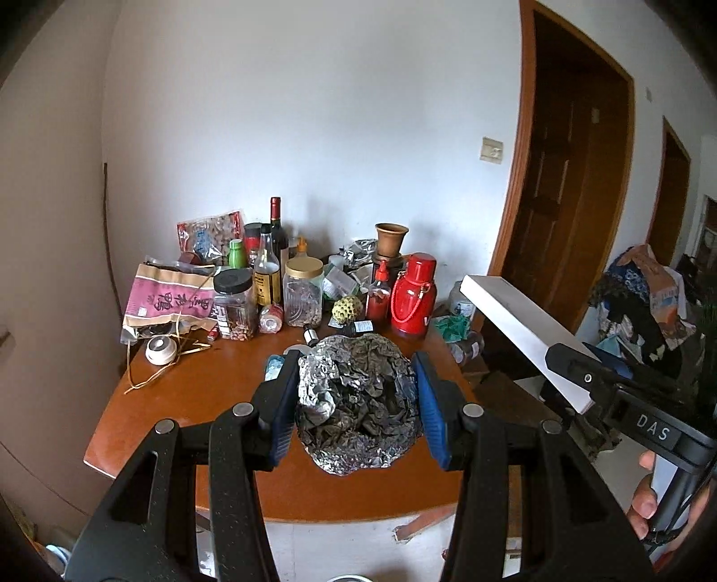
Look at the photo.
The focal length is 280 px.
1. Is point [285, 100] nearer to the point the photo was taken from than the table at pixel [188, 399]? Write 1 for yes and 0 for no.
0
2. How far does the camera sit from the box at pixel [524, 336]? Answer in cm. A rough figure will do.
17 centimetres.
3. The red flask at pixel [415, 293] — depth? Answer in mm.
597 millimetres.
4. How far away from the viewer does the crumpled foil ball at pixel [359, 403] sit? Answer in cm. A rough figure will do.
9 centimetres.
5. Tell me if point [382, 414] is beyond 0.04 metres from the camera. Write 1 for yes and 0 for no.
1
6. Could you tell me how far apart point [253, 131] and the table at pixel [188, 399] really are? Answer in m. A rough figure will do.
0.70 metres.
